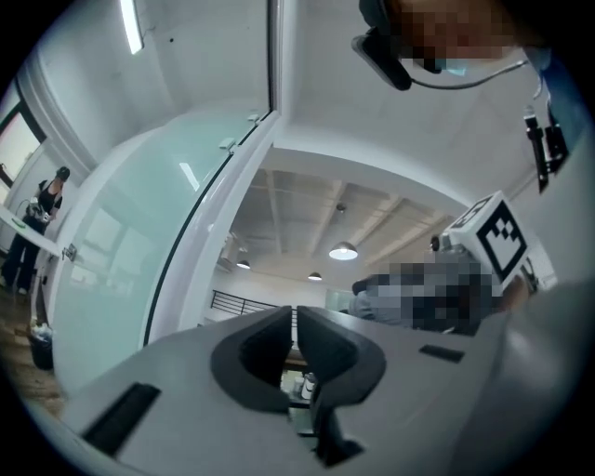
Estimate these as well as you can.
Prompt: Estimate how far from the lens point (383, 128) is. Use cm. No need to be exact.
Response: 136 cm

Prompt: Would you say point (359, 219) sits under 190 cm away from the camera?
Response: no

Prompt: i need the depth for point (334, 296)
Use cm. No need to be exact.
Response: 550 cm

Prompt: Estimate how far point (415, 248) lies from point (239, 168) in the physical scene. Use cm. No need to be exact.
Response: 582 cm

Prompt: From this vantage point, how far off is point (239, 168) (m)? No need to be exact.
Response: 0.54 m

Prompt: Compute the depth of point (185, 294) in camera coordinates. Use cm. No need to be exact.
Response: 33 cm

